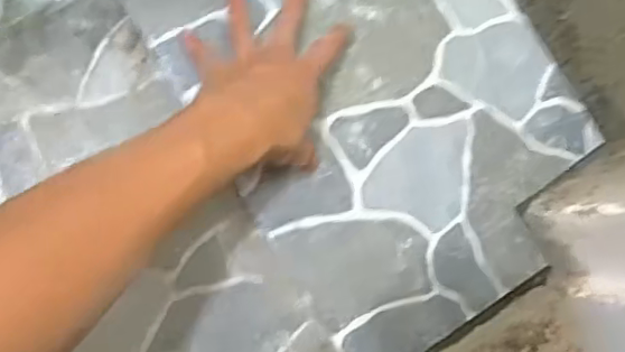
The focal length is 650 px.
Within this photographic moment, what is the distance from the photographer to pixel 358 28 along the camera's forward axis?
571 mm

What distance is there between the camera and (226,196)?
538 millimetres

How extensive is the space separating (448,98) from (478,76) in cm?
3.7

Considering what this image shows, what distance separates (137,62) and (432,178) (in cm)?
26.9

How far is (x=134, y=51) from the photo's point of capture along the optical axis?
1.761 feet

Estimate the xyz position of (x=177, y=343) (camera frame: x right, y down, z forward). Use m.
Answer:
(-0.108, 0.133, 0.514)

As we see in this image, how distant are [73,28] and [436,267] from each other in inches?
14.28

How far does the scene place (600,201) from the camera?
49.5 centimetres

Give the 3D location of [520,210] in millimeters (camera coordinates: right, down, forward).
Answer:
(179, 30, 575)

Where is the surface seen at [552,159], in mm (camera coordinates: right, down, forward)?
(212, -14, 590)

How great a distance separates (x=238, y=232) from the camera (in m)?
0.53

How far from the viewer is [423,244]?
1.838 ft

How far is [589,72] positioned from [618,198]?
193 millimetres

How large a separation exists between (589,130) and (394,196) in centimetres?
19.0

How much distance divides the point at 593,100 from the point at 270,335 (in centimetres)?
36.9

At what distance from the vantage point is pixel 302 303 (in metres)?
0.53

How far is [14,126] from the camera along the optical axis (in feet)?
1.67

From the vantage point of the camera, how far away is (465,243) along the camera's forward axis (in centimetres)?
56.8
